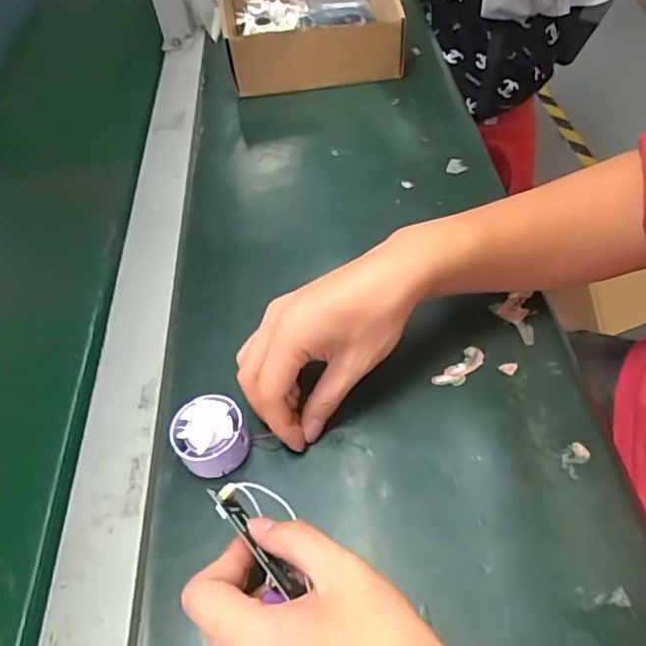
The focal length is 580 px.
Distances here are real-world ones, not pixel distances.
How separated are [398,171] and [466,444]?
0.968 feet

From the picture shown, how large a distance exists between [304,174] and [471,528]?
0.38 metres

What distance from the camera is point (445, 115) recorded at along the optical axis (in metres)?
0.62

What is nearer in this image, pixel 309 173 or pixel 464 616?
pixel 464 616

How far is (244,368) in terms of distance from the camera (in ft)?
1.26

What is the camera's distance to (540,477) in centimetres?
36.7

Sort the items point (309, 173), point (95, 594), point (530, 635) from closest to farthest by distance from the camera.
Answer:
point (530, 635), point (95, 594), point (309, 173)

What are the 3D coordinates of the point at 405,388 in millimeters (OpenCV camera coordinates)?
(60, 47, 418)

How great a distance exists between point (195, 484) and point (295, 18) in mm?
629

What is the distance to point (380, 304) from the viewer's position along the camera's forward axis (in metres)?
0.36

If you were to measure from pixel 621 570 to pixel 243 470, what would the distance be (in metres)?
0.23

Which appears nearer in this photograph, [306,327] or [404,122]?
[306,327]

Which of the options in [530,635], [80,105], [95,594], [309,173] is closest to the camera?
[530,635]

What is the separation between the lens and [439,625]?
316 mm

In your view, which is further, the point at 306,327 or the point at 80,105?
the point at 80,105

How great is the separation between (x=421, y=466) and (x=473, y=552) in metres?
0.06

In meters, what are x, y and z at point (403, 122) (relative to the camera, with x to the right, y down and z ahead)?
(0.086, -0.212, 0.601)

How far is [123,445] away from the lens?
401mm

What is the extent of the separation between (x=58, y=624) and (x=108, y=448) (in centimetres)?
10.5

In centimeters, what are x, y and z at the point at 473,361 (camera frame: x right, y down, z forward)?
(11.2, 2.8, 42.5)

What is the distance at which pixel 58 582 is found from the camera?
34.9cm

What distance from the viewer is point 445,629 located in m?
0.32

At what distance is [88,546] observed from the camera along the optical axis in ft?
1.18
